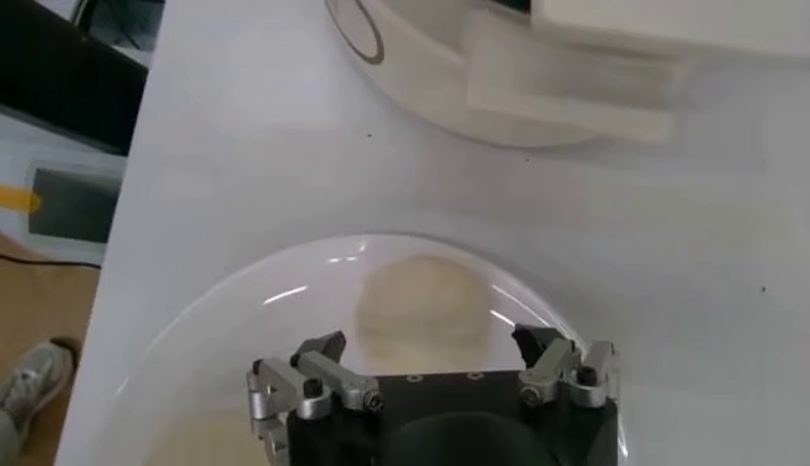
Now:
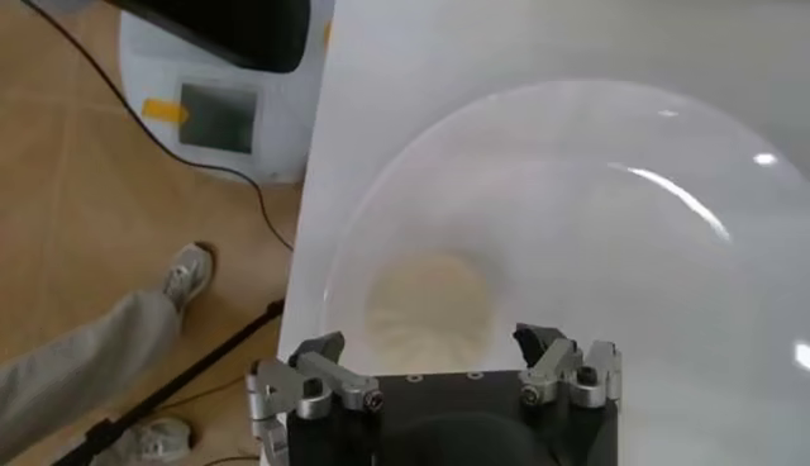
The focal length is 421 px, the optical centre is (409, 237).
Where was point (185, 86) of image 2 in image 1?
[40, 173]
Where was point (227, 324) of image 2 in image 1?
hidden
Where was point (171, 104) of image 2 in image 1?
[21, 191]
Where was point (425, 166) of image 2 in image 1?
[214, 319]
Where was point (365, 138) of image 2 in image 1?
[158, 283]
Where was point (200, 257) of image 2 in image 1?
[55, 357]
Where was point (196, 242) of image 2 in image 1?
[53, 339]
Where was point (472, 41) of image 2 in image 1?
[276, 183]
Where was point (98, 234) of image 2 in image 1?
out of view
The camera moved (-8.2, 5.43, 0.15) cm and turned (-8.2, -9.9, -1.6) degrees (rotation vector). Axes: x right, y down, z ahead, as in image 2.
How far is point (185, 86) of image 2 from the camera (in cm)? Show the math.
Same point in image 1: (40, 173)
Lens distortion: small
With the camera's turn undone = (40, 173) rotated by (8.2, 9.9, 1.6) degrees = (146, 113)
Parallax in x = 146 - 185 = -39 px
Pixels from centre = 146 - 409 = -263 px
Depth = (focal length * move right - pixels from centre * move ahead) / parallax = (421 * (-8.2) - (-263) * 0.15) / (-39) = (-3452.2 - (-39.45)) / (-39) = -3412.75 / (-39) = 87.5 cm
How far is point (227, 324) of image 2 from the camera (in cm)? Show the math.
Same point in image 1: hidden, so can't triangulate
Depth by eye ≈ 114.1 cm
